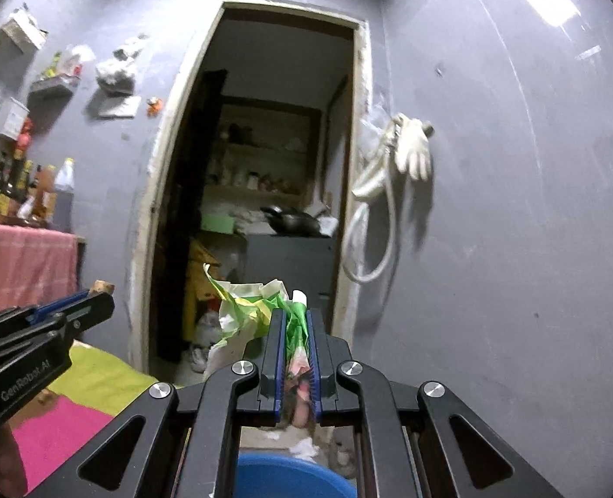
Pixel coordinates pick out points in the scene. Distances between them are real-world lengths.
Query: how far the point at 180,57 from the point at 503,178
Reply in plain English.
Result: Straight-line distance, the point at 180,57 to the point at 503,178: 114.8 centimetres.
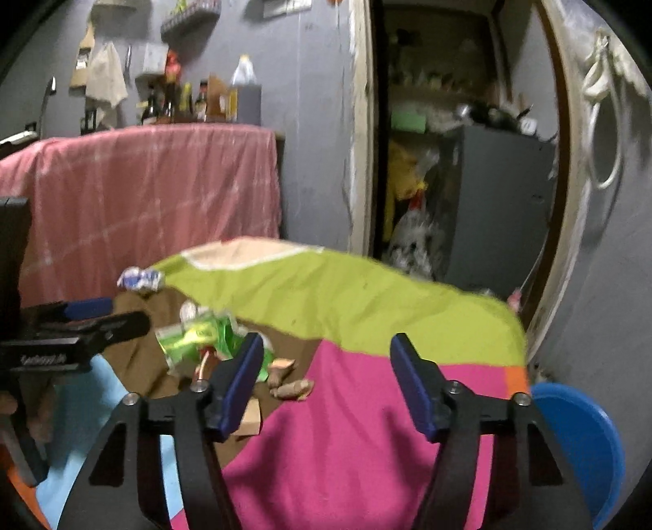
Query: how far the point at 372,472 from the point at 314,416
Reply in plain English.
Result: Straight-line distance, the point at 372,472 to the point at 314,416: 5.6 centimetres.
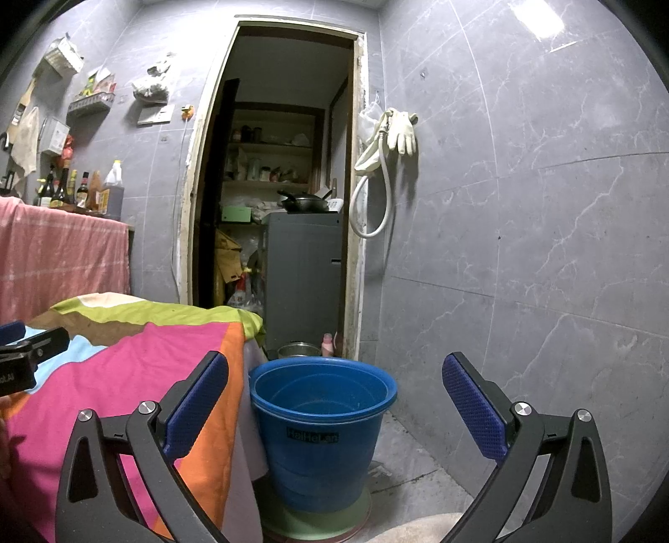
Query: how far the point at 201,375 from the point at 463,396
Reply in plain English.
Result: Straight-line distance, the point at 201,375 to the point at 463,396: 10.7 centimetres.
